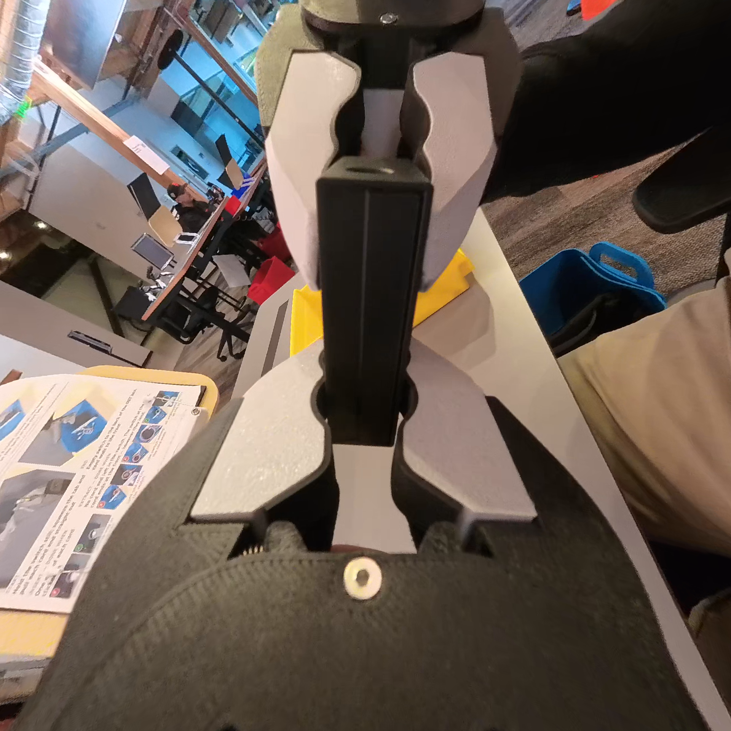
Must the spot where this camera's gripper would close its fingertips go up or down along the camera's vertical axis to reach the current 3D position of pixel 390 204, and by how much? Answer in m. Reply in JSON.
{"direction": "up", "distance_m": 0.023}

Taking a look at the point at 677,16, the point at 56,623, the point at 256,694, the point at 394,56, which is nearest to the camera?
the point at 256,694

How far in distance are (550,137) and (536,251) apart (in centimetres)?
125.3

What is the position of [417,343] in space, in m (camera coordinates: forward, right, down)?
(0.119, 0.020, -0.009)

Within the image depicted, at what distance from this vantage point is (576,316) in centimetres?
78.4

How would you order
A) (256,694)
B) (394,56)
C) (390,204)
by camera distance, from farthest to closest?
1. (394,56)
2. (390,204)
3. (256,694)

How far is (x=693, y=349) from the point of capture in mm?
258

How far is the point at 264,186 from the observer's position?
367.7 centimetres

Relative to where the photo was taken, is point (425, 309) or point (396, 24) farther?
point (425, 309)

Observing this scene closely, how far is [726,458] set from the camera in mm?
221

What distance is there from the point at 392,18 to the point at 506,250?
146.3 centimetres

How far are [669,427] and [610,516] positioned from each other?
0.09m

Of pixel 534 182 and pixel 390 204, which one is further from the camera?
pixel 534 182

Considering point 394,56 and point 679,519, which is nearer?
point 394,56

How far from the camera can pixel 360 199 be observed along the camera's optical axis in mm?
64

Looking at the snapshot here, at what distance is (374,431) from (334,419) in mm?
14

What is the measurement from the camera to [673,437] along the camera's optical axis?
0.25m

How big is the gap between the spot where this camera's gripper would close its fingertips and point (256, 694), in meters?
0.12

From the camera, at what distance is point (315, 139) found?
0.323 ft

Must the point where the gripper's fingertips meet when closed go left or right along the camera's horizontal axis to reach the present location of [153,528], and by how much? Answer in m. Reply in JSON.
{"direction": "left", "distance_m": 0.041}

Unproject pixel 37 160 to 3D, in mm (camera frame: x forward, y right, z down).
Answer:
(4419, -4732, -2954)

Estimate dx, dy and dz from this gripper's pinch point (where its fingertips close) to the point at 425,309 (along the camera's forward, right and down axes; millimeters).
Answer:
(315, 90, -74)

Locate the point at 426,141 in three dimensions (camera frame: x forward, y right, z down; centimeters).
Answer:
(9.7, 1.9, -7.1)

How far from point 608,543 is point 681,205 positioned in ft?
1.06

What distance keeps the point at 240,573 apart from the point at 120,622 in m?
0.02

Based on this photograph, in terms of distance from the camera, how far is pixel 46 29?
3.12 meters

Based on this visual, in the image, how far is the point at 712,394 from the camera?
234 mm
